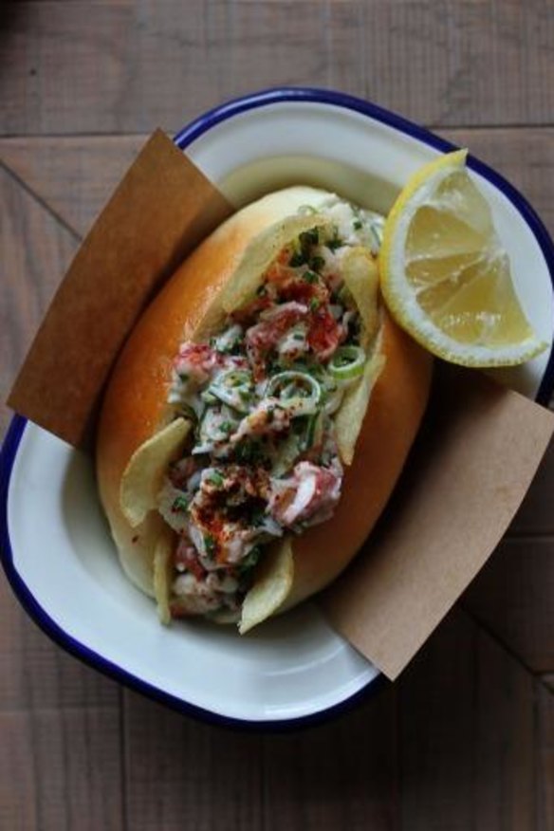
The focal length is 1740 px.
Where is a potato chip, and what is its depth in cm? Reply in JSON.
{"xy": [357, 405], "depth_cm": 51.0}
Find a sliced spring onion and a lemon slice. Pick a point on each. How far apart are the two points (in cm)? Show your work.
Sliced spring onion: pixel (295, 392), depth ≈ 51.3 cm
Lemon slice: pixel (453, 271), depth ≈ 52.7 cm
Offset in the image plane ≈ 6.0 cm
Depth offset = 52.7 − 51.3 = 1.4 cm
Distance = √(offset in the image plane² + depth offset²) = √(6.0² + 1.4²) = 6.2 cm
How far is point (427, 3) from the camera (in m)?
0.596
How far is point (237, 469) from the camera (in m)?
0.514
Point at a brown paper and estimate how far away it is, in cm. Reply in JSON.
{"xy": [113, 286], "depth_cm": 53.6}
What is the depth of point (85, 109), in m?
0.594
